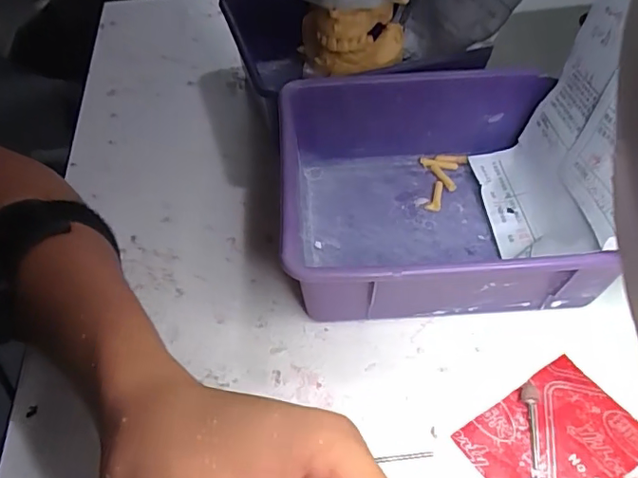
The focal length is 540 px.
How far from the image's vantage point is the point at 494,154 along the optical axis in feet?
1.277

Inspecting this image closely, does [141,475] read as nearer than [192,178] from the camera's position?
Yes

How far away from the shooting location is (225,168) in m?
0.411

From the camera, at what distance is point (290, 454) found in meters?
0.166

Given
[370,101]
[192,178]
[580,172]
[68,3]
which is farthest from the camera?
[68,3]

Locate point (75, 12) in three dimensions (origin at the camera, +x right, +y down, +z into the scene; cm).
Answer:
(-52.5, -48.8, 116.4)

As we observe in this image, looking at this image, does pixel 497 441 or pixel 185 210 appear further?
pixel 185 210

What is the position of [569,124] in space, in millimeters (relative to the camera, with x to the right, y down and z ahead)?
(155, -71, 339)

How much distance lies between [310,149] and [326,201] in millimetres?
41

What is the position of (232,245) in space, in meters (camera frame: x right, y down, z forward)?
(-0.058, 0.004, 0.360)

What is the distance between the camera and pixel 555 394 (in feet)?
0.939

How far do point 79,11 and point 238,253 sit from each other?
1.051m

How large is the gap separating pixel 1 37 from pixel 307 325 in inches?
44.23

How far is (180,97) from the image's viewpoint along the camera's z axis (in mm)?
470

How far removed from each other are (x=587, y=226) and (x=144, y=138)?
330 mm

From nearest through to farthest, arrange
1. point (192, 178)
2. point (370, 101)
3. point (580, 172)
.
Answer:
point (580, 172), point (370, 101), point (192, 178)

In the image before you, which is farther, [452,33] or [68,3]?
[68,3]

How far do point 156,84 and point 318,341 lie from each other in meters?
0.297

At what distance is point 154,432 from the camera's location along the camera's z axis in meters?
0.171

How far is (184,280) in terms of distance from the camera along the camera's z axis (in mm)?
340

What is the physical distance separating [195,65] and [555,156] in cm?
32.6

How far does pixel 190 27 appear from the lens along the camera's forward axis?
0.553 meters

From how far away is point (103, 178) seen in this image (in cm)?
40.9
